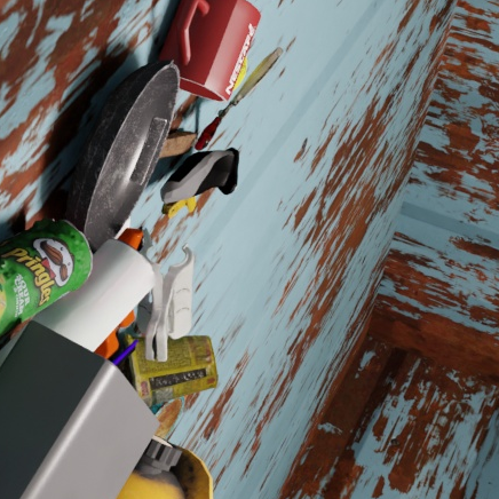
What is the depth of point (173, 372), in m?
1.272
